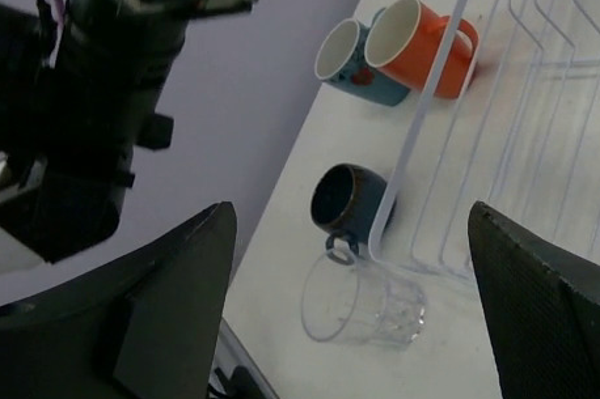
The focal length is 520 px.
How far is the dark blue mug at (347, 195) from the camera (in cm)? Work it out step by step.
Real size ≈ 8.1 cm
Edge pixels: (334, 239), (357, 165)
Apparent size = √((357 − 334)² + (239 − 165)²) = 77 px
Depth = focal length × real size ÷ apparent size = 520 × 8.1 ÷ 77 = 54.7 cm
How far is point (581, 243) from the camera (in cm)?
38.3
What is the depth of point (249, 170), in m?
0.841
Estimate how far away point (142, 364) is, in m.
0.084
